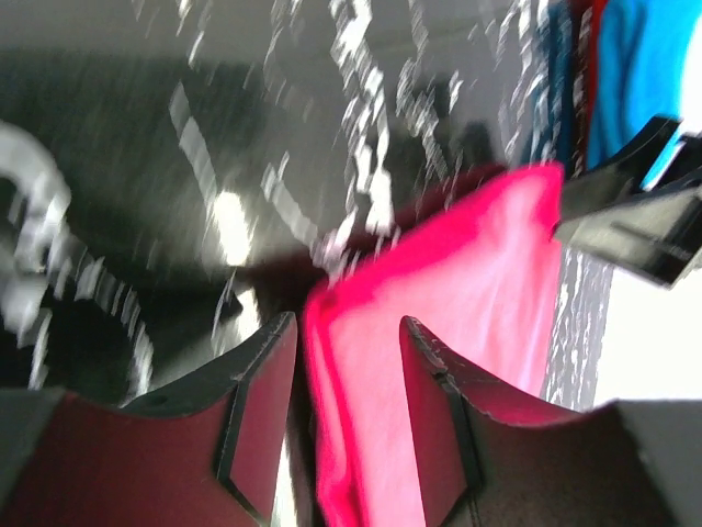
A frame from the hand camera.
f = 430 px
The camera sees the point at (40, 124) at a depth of 3.9 inches.
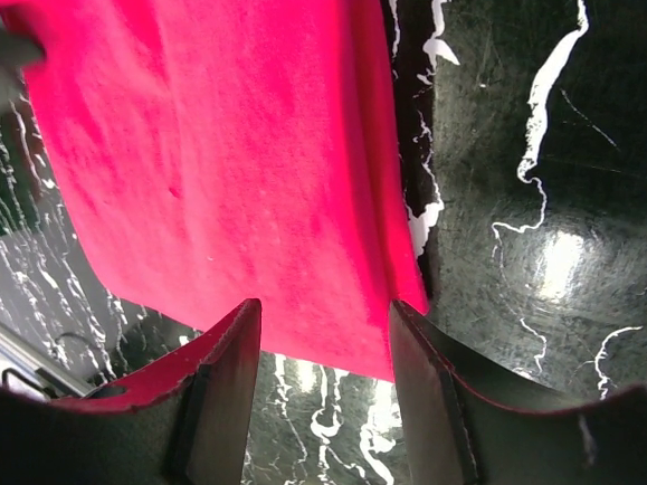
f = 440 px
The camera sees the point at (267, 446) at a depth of 14.2 inches.
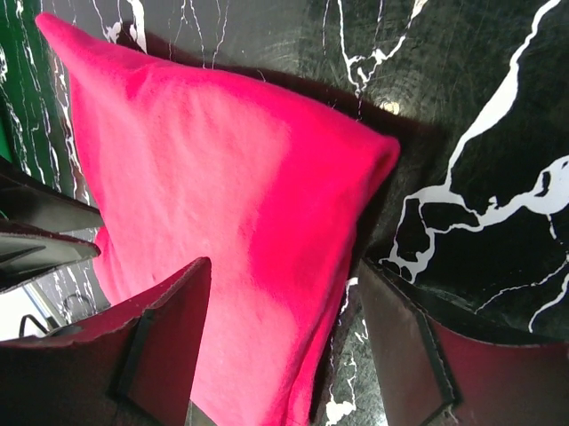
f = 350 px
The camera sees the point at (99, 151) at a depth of 9.4 inches.
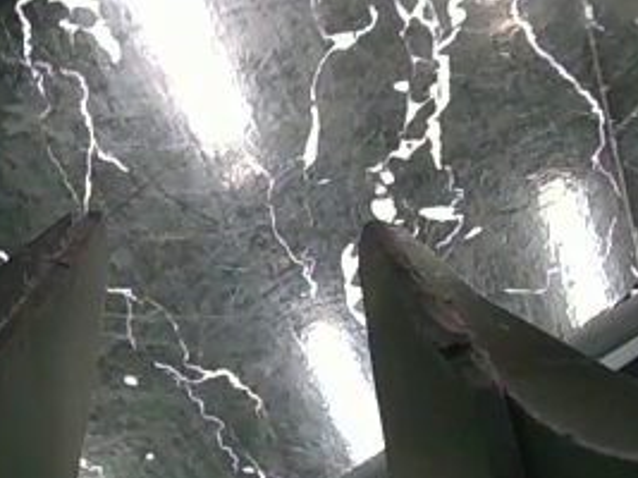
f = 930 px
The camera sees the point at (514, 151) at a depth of 12.2 inches.
